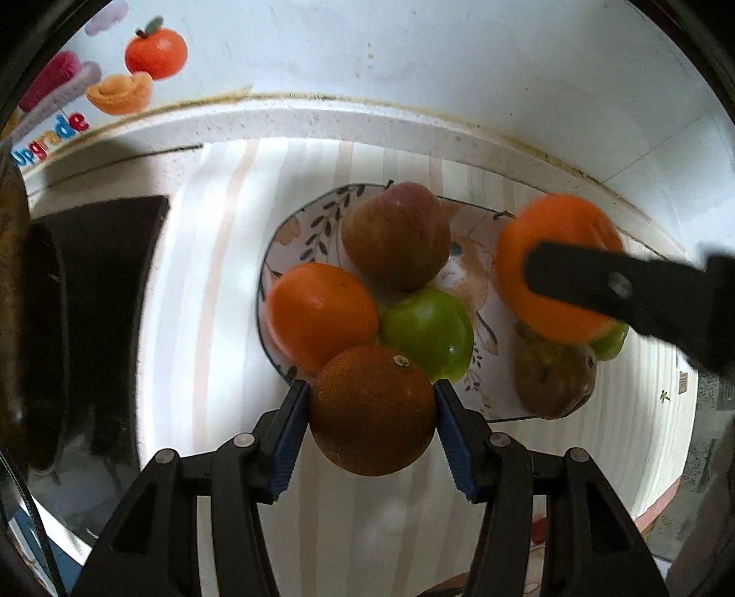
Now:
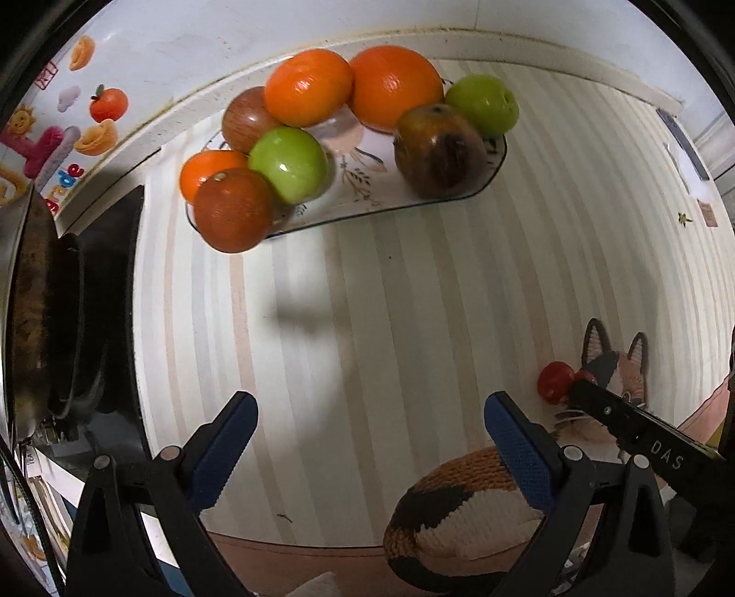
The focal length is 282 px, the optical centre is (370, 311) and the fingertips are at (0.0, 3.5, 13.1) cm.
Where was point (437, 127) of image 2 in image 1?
[583, 381]
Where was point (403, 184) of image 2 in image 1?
[510, 383]
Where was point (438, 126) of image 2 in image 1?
[583, 379]
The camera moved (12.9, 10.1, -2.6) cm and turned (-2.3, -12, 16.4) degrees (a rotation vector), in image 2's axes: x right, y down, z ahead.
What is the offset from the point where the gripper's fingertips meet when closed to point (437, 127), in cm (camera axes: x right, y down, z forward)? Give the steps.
In image 1: (583, 381)
Lens distortion: too large to triangulate
Estimated depth ≈ 13.1 cm
Right of the camera ≈ 3.8 cm
Down from the camera ≈ -10.4 cm
From the fingertips = (right, down, depth) − fingertips = (3.8, -10.4, 13.1) − (0.0, 3.5, 13.1) = (3.8, -13.9, 0.0) cm
If I closed now, would that point be between the fingertips? no
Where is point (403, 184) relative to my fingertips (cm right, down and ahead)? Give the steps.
In image 1: (510, 383)
Lens distortion: too large to triangulate
Estimated depth ≈ 19.6 cm
Right of the camera ≈ 2.5 cm
Down from the camera ≈ -9.6 cm
From the fingertips = (right, down, depth) − fingertips = (2.5, -9.6, 19.6) − (0.0, 3.5, 13.1) = (2.5, -13.1, 6.5) cm
If I closed now, would that point be between the fingertips? no
